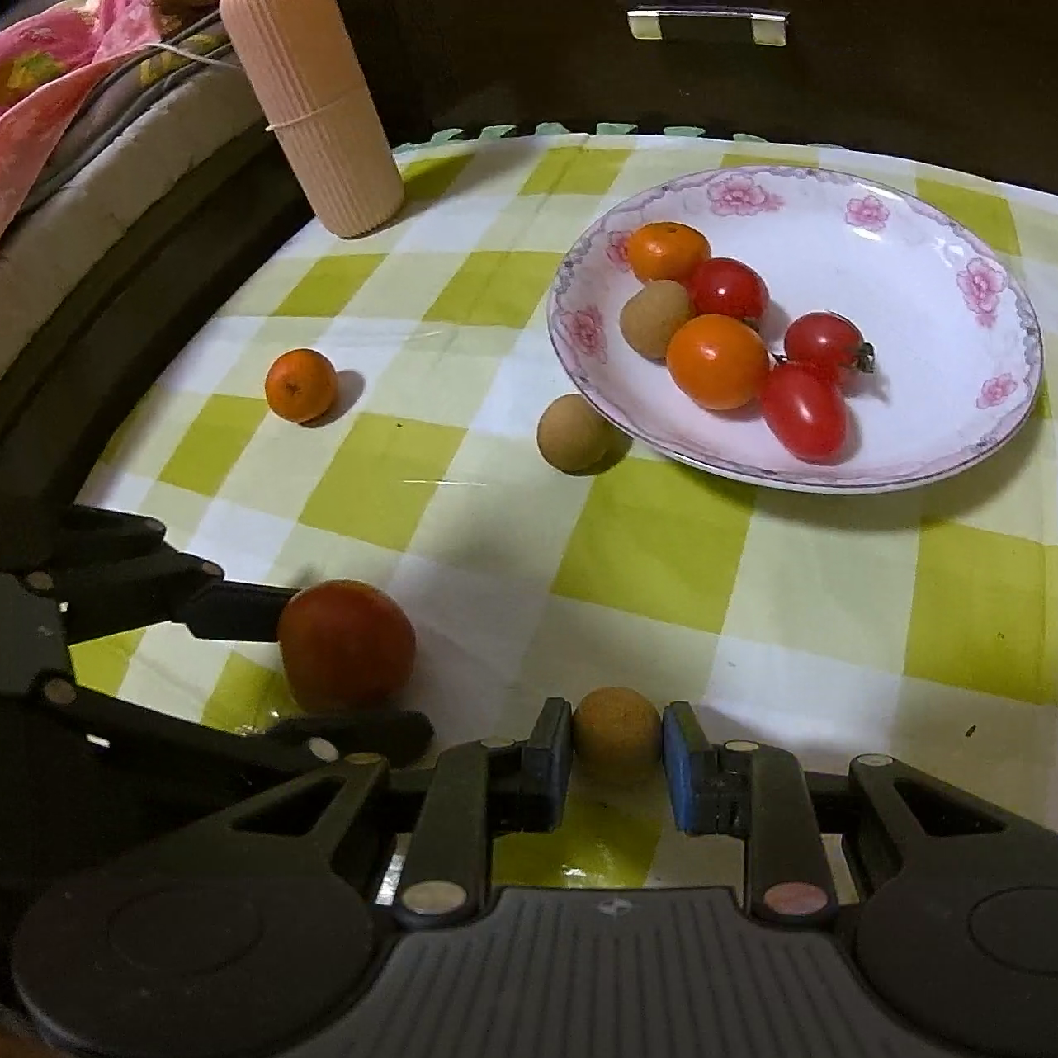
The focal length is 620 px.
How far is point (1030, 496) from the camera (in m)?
0.18
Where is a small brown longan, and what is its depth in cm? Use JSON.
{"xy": [614, 733], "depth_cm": 13.5}
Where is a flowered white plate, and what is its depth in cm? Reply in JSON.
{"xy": [937, 263], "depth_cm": 20.8}
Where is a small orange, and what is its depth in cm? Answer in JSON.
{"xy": [302, 386], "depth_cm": 22.5}
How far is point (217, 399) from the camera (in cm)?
26.4
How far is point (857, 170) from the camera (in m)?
0.27
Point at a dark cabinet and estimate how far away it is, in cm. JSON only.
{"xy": [774, 74], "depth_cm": 25.8}
